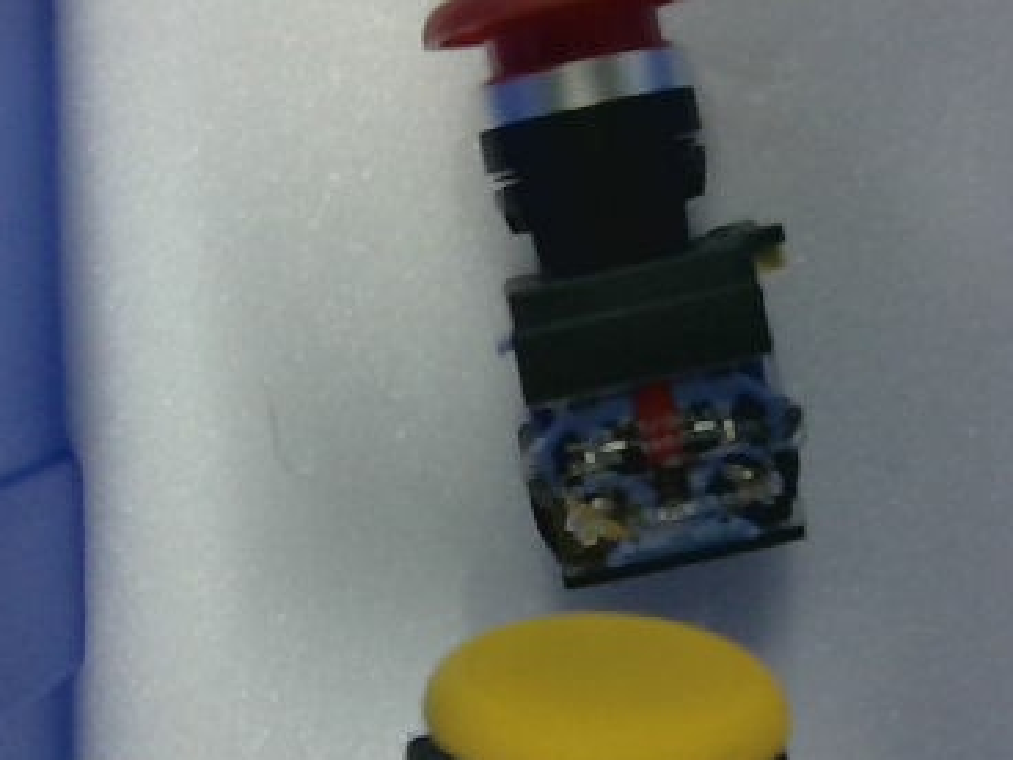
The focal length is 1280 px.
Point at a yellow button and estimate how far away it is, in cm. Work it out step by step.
Position in the image: (595, 706)
Opposite edges: (425, 706), (785, 706)
Size in the image = 785 - 425 = 360 px
Real size ≈ 4.0 cm
Distance = focal length * real size / size in the image = 1280 * 4.0 / 360 = 14.2 cm
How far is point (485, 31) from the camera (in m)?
0.158
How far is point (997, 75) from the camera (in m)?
0.187
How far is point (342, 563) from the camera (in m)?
0.197
